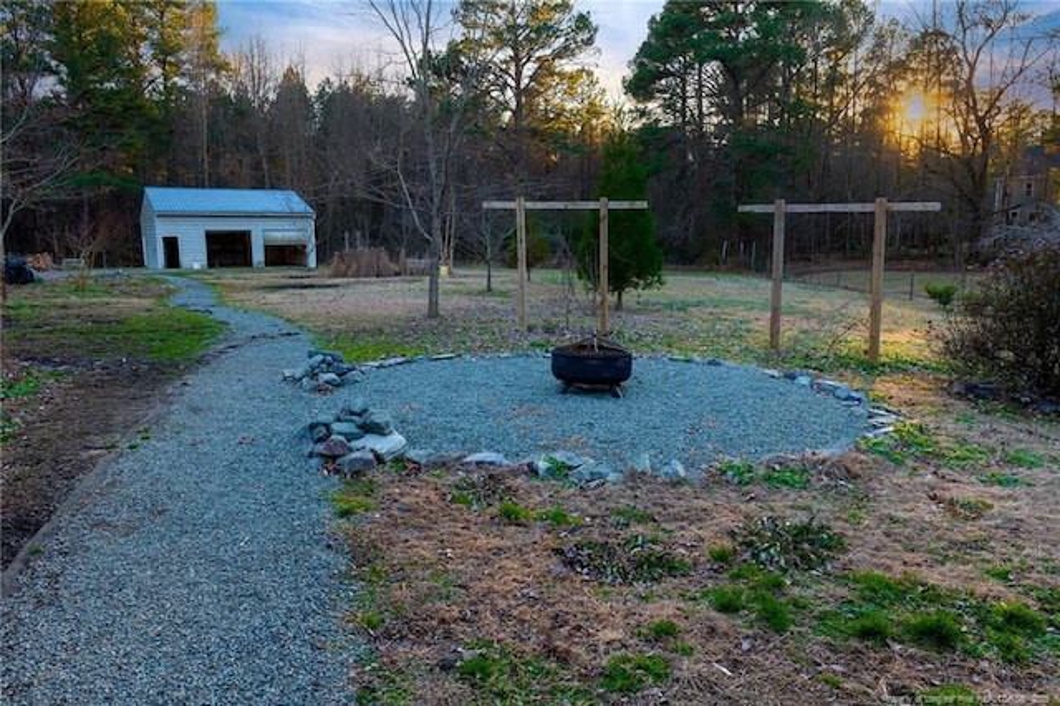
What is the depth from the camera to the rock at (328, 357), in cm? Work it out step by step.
Edges: (307, 356), (344, 358)
Actual size across the line of sight ≈ 37.9 cm
Size in pixels = √((344 - 307)² + (358 - 356)²) = 37 px
Focal length ≈ 700 px
Distance from the camera = focal length × actual size / size in pixels = 700 × 37.9 / 37 = 717.0 cm
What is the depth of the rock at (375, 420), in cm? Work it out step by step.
Edges: (358, 423), (393, 423)
Actual size across the line of sight ≈ 24.3 cm
Size in pixels = 393 - 358 = 35 px
Distance from the camera = focal length × actual size / size in pixels = 700 × 24.3 / 35 = 486.0 cm
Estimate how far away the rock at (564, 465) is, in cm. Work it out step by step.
Edges: (533, 467), (590, 459)
Actual size across the line of sight ≈ 35.8 cm
Size in pixels = √((590 - 533)² + (467 - 459)²) = 58 px
Distance from the camera = focal length × actual size / size in pixels = 700 × 35.8 / 58 = 432.1 cm
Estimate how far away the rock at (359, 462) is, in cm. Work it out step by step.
Edges: (336, 468), (376, 457)
Actual size across the line of sight ≈ 25.5 cm
Size in pixels = √((376 - 336)² + (468 - 457)²) = 41 px
Distance from the camera = focal length × actual size / size in pixels = 700 × 25.5 / 41 = 435.4 cm
